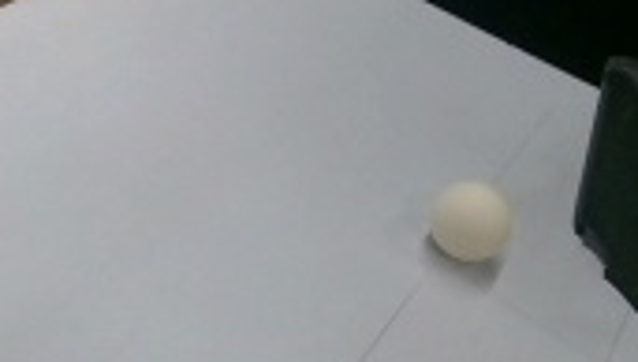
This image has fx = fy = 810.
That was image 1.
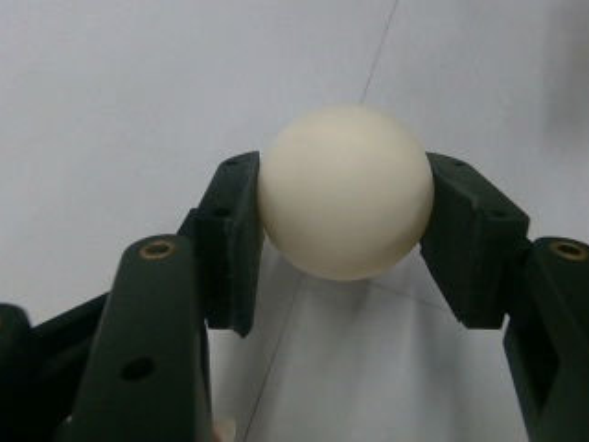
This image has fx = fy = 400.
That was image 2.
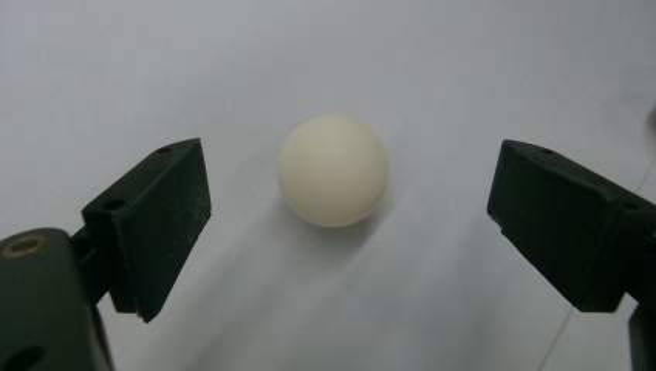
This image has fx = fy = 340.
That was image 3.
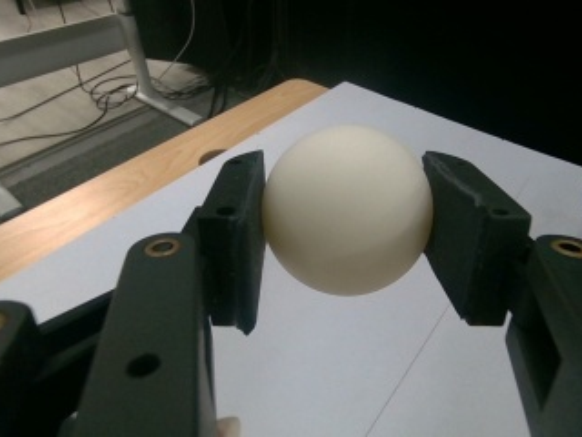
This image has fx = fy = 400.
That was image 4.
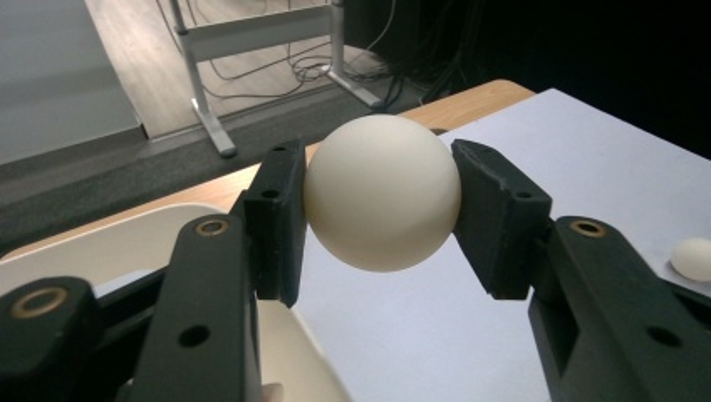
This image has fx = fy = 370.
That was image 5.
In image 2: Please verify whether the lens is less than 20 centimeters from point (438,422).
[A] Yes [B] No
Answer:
A
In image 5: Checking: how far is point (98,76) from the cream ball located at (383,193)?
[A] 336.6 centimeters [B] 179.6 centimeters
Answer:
B
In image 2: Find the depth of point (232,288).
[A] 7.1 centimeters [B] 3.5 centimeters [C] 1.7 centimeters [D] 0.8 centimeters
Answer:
A
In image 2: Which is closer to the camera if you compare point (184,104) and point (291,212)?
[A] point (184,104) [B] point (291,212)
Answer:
B
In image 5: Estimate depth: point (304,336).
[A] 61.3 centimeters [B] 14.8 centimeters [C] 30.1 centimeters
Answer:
B
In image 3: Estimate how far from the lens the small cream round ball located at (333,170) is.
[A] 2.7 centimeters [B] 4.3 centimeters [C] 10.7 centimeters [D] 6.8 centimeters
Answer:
C
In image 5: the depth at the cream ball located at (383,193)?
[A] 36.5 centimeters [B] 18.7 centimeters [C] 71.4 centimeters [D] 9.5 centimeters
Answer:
D
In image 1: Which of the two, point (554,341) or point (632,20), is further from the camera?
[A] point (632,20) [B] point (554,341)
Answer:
A
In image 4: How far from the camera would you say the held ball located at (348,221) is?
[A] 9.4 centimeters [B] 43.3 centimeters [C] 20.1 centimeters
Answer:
A
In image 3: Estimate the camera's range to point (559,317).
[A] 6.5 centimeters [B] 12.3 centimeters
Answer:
B
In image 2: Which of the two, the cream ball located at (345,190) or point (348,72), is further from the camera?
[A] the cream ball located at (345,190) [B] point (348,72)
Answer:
B
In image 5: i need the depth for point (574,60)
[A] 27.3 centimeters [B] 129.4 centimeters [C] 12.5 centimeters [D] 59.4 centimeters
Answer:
B
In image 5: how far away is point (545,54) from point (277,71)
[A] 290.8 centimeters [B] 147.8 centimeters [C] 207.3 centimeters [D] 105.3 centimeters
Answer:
B
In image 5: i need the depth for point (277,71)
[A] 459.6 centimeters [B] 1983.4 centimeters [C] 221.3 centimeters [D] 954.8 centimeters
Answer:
C
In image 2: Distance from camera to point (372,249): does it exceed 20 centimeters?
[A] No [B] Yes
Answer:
A
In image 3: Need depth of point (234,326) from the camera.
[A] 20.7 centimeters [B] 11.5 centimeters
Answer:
B
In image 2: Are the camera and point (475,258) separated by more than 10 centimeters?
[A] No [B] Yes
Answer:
A
